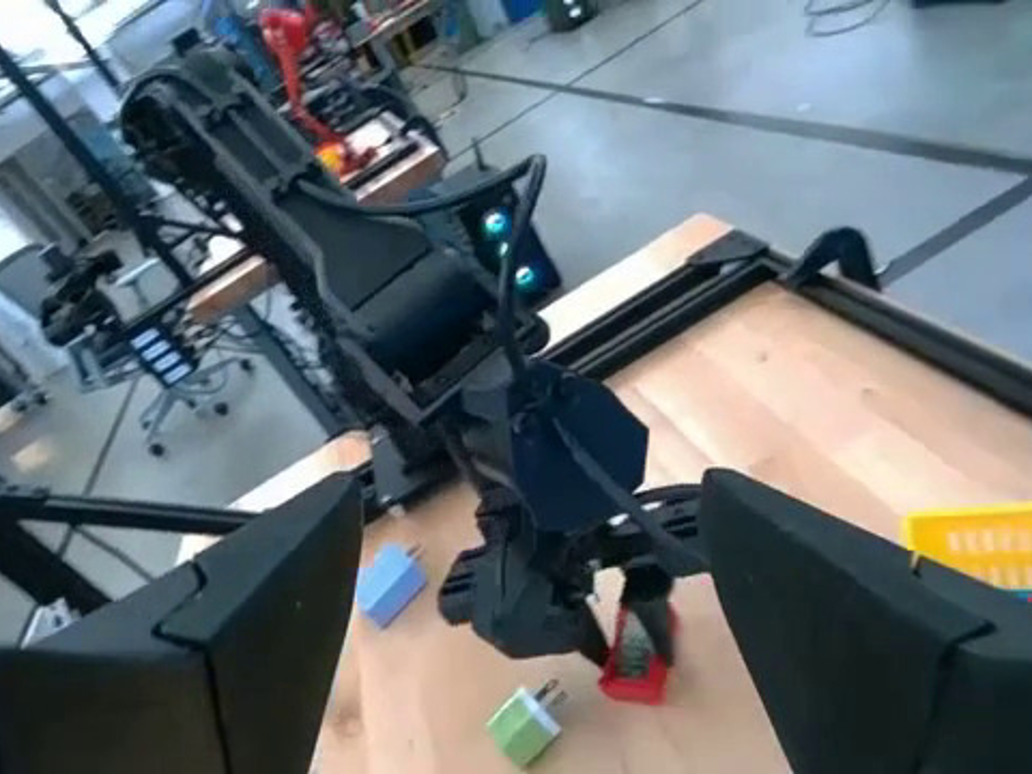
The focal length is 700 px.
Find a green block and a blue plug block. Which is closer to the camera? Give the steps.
Green block: pixel (523, 727), depth: about 40.7 cm
Blue plug block: pixel (394, 579), depth: about 56.1 cm
Depths: 40.7 < 56.1
Closer to the camera: green block
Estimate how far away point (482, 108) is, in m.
5.403
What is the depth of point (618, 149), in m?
3.565
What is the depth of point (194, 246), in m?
2.089
